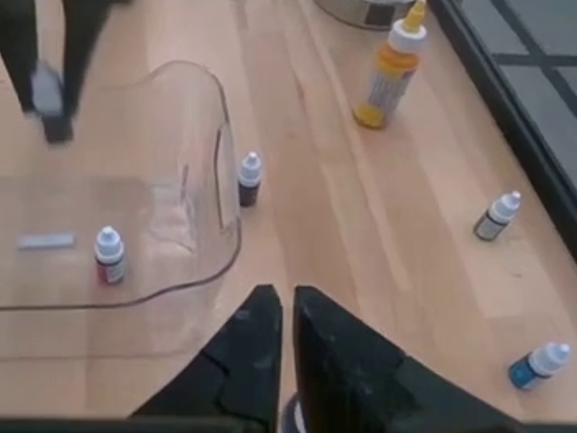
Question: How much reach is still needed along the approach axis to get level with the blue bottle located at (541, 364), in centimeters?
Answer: Roughly 18.1 centimeters.

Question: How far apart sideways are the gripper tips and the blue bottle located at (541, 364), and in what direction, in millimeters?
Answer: Estimate: 181 millimeters right.

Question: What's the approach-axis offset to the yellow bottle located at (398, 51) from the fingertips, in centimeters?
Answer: 35.5 centimeters along the approach axis.

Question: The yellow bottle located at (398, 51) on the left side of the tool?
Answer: No.

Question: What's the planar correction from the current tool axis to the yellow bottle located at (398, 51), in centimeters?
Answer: Shift 12.5 centimeters right and 4.3 centimeters up.

